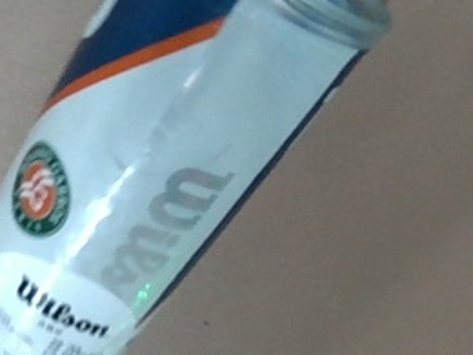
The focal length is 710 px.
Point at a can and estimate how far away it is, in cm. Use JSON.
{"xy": [150, 155], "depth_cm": 19.4}
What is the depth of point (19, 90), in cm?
27.3
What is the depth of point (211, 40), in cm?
17.5
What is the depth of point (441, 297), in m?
0.290
